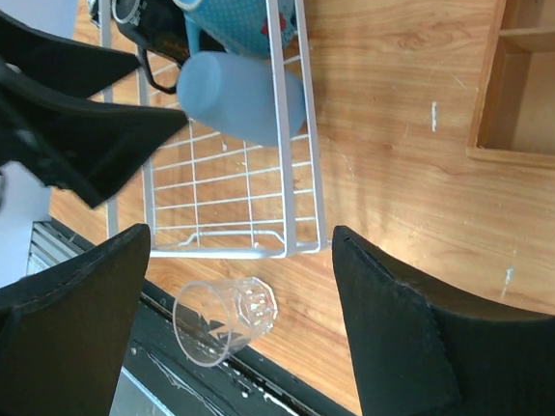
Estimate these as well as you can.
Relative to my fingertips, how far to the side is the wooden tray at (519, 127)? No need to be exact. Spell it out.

eight inches right

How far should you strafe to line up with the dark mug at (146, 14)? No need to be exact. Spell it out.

four inches left

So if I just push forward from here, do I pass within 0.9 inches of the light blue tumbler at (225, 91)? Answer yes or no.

no

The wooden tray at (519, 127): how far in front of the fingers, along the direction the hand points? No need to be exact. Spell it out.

five inches

